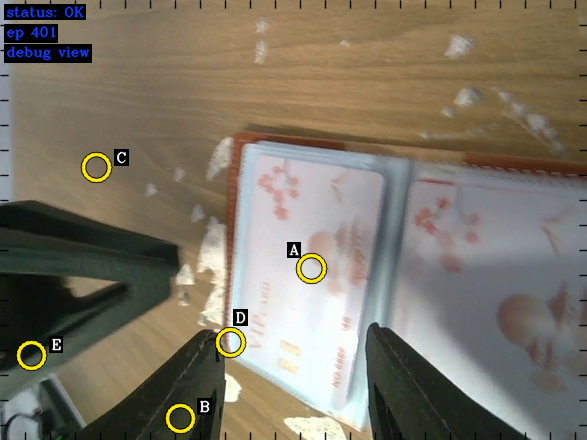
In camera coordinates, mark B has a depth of 6.8cm.
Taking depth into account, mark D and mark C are 19.5cm apart.
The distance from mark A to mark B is 7.6cm.
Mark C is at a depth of 28.7cm.
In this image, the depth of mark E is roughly 13.3cm.
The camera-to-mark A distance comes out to 13.6cm.
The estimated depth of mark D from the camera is 17.0cm.
